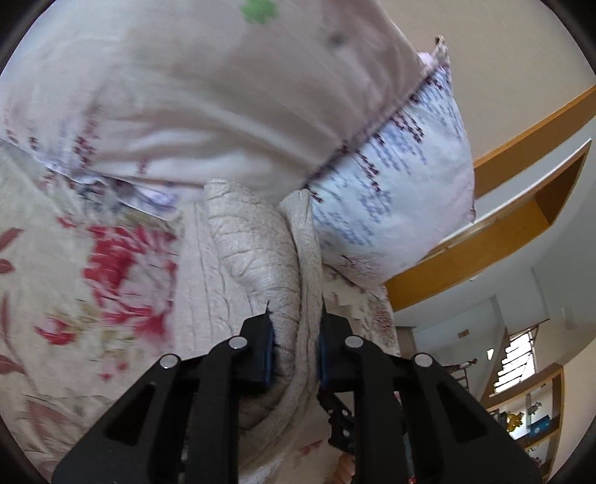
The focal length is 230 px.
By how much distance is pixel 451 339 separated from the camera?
11.081 ft

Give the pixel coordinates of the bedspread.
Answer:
(93, 279)

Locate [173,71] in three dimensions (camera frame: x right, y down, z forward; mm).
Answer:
(-78, -109, 99)

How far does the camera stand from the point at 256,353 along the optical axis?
0.076m

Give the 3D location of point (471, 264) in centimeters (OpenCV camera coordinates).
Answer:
(136.0, 16.3, 140.0)

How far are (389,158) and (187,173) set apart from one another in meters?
0.259

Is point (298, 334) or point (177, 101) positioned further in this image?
point (177, 101)

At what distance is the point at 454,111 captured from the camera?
0.257 m

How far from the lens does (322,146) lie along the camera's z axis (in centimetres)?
23.8

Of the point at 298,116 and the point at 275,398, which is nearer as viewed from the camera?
the point at 275,398

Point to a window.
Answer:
(521,357)

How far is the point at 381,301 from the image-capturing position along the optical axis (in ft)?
2.176

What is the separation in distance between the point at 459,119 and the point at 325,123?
26.7 centimetres

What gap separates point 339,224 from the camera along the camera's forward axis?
0.349m

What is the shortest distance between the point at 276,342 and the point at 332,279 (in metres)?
0.392

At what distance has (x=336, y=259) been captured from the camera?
42.0cm

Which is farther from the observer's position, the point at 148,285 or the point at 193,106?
the point at 148,285

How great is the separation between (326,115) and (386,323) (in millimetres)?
616

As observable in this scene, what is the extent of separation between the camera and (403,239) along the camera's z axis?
406 millimetres
